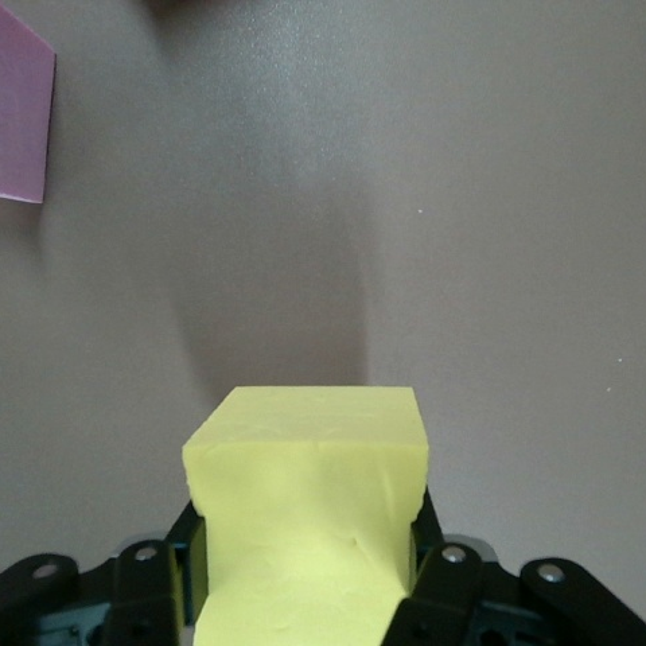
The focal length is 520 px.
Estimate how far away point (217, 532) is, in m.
0.13
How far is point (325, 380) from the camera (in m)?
0.23
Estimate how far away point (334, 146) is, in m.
0.22
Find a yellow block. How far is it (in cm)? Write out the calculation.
Pixel: (307, 477)
Endpoints: (205, 516), (415, 516)
Span in pixels = 415 - 205 = 210 px
Physical span ≈ 5.3 cm
Depth = focal length × physical span / span in pixels = 520 × 5.3 / 210 = 13.1 cm
